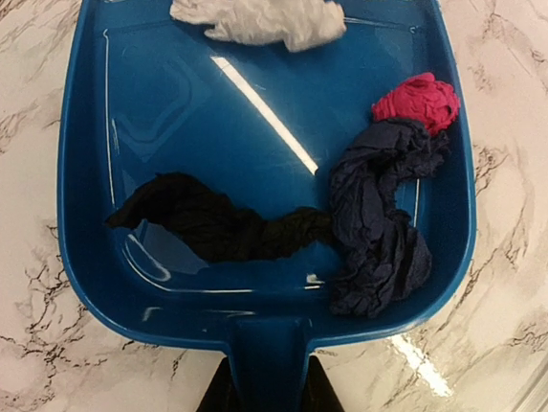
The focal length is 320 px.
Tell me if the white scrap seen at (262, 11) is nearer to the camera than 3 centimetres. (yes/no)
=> No
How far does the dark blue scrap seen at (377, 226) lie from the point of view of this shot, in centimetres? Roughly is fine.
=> 8
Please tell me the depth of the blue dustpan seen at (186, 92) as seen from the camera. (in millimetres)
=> 96
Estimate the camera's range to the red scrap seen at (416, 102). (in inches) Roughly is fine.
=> 3
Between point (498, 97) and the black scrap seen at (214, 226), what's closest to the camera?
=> black scrap seen at (214, 226)
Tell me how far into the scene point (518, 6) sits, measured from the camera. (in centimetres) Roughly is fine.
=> 14
